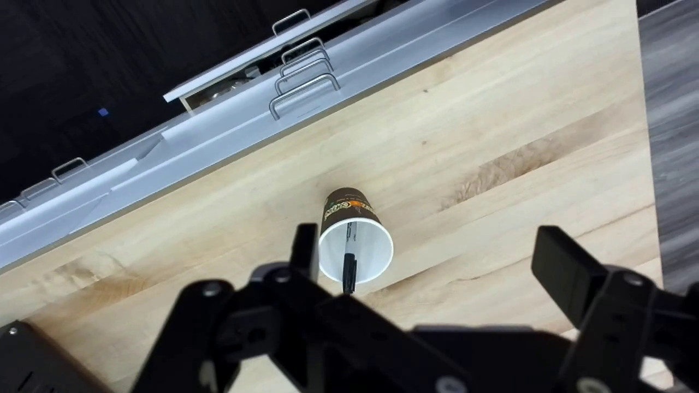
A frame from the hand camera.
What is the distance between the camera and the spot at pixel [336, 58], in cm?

Roughly 80.1 cm.

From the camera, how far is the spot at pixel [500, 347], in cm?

Around 9.0 cm.

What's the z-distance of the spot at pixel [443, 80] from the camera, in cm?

Roughly 48.4 cm.

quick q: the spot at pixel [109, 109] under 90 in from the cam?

Yes

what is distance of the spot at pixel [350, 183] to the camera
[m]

Roughly 0.532 m.

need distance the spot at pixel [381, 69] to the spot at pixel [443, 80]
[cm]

Around 10.0 cm, point to point.

